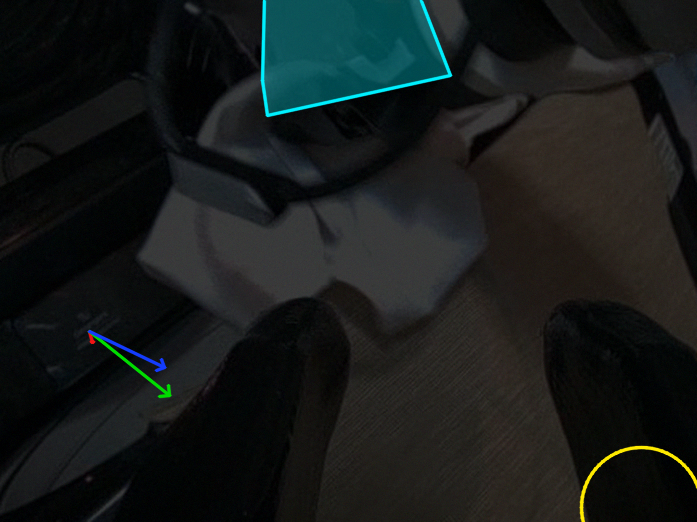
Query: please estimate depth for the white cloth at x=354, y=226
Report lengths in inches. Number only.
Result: 8.9
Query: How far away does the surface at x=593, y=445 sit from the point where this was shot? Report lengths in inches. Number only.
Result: 3.4
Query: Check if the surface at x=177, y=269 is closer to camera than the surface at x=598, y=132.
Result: yes
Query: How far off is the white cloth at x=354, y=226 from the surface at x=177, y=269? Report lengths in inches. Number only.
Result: 2.4
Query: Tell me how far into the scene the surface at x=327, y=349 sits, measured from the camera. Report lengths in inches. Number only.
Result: 3.6
